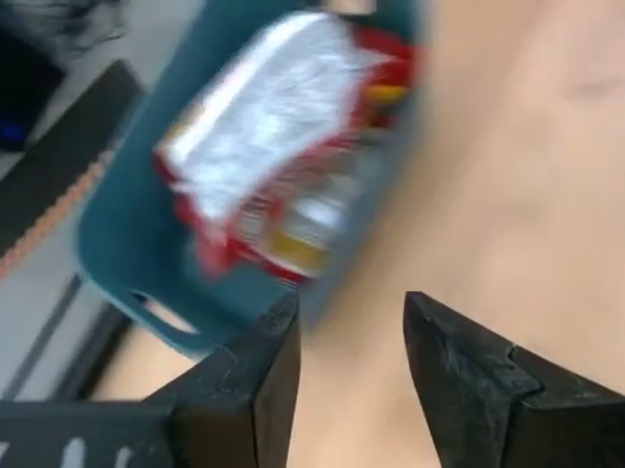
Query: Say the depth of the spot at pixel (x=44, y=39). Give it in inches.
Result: 79.3 inches
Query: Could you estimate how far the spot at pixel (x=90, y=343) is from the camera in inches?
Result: 11.5 inches
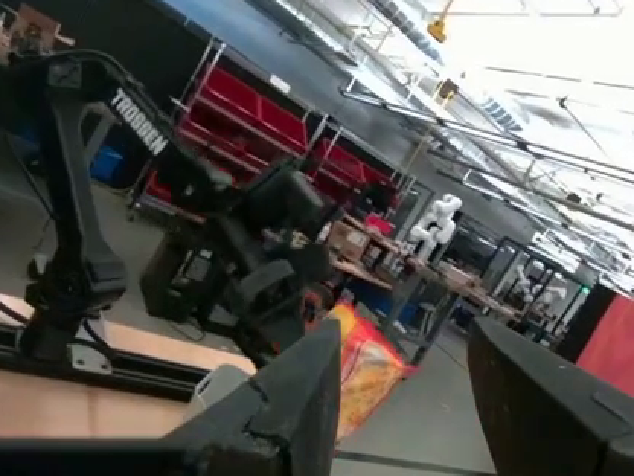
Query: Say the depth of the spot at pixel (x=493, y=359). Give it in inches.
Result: 3.4 inches
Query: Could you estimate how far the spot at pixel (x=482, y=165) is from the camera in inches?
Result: 215.1 inches
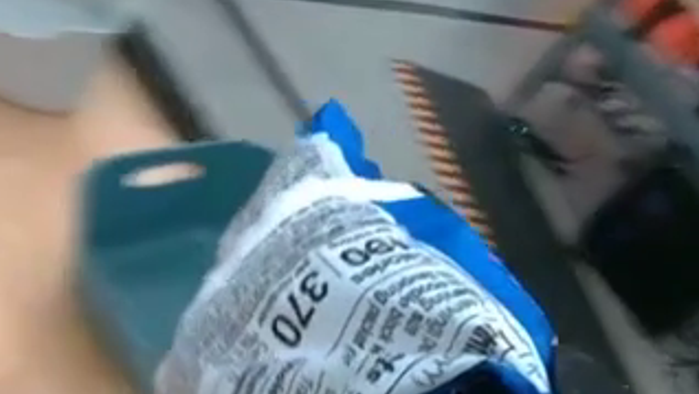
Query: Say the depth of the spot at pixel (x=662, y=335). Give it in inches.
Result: 88.4 inches
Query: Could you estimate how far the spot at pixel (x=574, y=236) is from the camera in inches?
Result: 96.6 inches
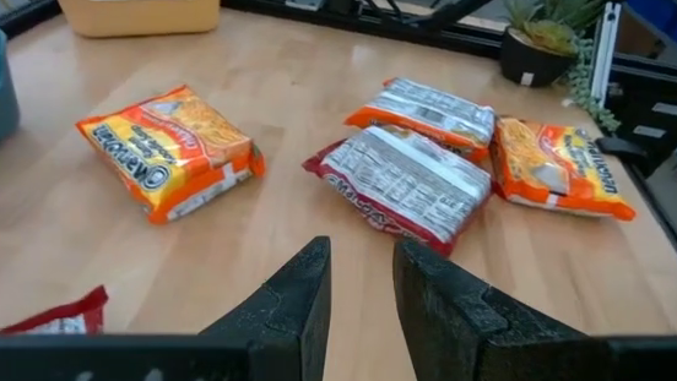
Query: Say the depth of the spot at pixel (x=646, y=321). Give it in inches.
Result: 11.6 inches
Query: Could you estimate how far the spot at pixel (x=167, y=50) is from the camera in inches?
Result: 19.1 inches
